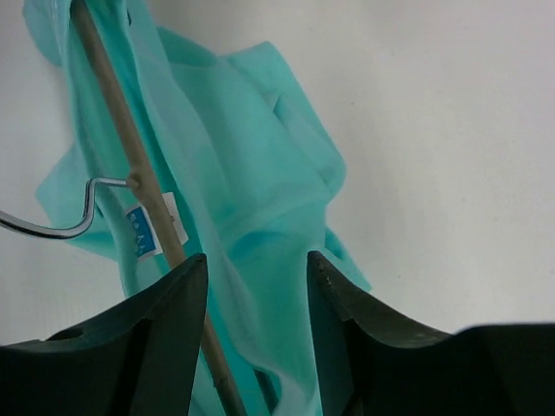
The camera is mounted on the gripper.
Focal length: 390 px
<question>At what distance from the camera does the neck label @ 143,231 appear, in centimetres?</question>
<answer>The neck label @ 143,231 lies at roughly 16.5 centimetres from the camera.</answer>
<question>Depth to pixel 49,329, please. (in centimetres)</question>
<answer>The camera sees pixel 49,329 at a depth of 29.0 centimetres.</answer>
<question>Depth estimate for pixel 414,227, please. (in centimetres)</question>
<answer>Pixel 414,227 appears at a camera distance of 36.9 centimetres.</answer>
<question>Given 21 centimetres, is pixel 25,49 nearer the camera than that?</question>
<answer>No.</answer>
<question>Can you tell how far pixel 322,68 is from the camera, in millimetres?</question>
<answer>Measured from the camera, pixel 322,68 is 390 millimetres away.</answer>
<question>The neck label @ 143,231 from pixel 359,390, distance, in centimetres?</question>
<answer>Measured in 3D, the distance from the neck label @ 143,231 to pixel 359,390 is 12.4 centimetres.</answer>
